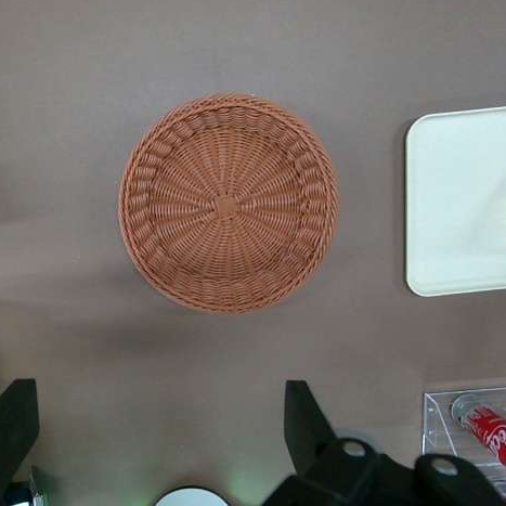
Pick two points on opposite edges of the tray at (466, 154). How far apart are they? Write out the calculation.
Real size ≈ 26.2 cm
Edge pixels: (472, 111), (472, 290)
Size in the image = 290 - 111 = 179 px
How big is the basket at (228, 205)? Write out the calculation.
Real size ≈ 28.9 cm
Edge pixels: (228, 94), (228, 312)
Size in the image = 312 - 94 = 218 px
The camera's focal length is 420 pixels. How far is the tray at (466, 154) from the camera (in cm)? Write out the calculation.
Distance from the camera = focal length * real size / size in the image = 420 * 26.2 / 179 = 61.5 cm
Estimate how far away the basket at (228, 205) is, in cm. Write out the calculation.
Distance from the camera = focal length * real size / size in the image = 420 * 28.9 / 218 = 55.7 cm
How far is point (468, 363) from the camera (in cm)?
65.8
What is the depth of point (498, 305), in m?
0.638
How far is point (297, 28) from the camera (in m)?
0.564
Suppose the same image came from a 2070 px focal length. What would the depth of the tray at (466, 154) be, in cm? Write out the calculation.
Distance from the camera = focal length * real size / size in the image = 2070 * 26.2 / 179 = 303.0 cm
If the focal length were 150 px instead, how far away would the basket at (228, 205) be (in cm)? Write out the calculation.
Distance from the camera = focal length * real size / size in the image = 150 * 28.9 / 218 = 19.9 cm
